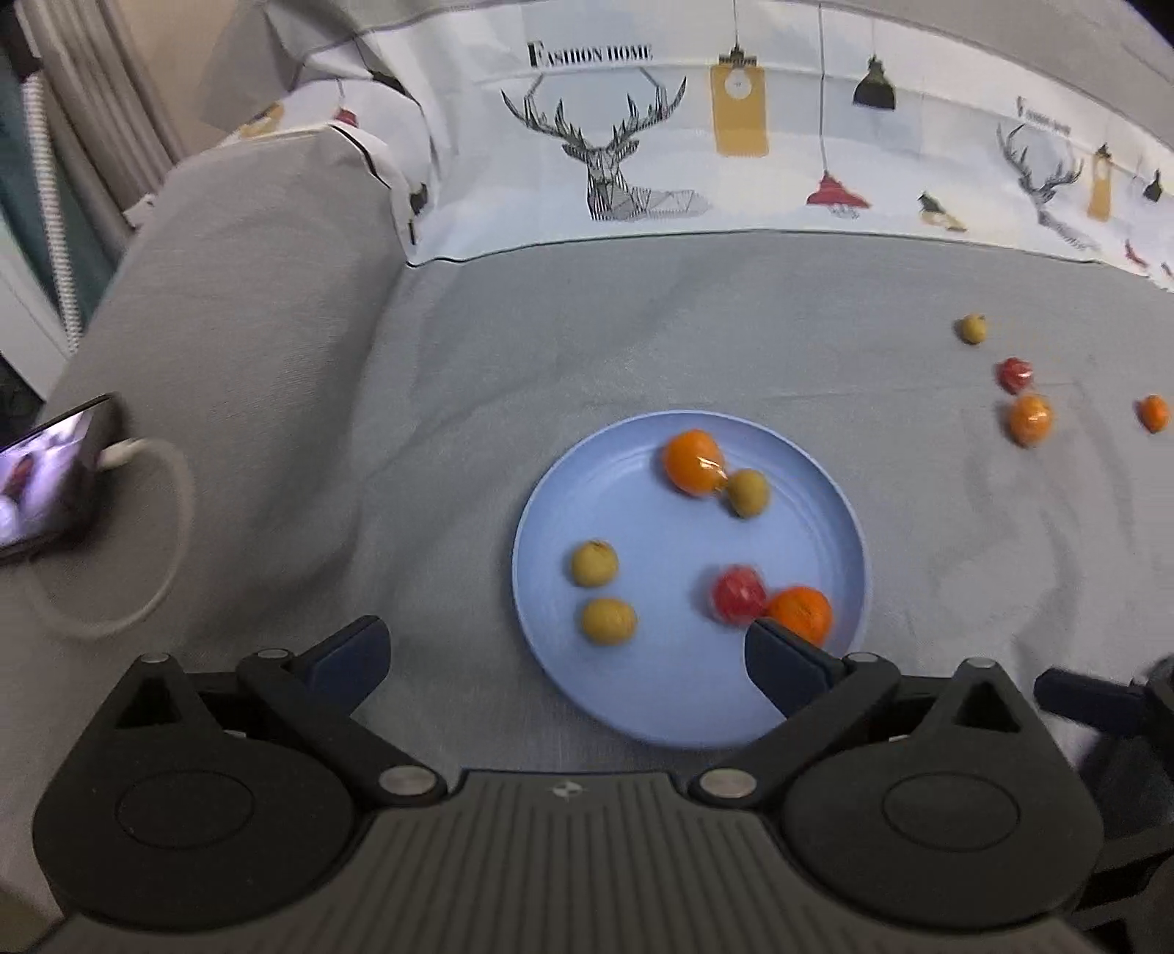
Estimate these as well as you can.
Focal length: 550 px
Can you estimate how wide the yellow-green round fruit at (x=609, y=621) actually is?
1.1 inches

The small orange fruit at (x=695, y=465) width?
1.4 inches

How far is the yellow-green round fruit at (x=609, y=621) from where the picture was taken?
10.8 inches

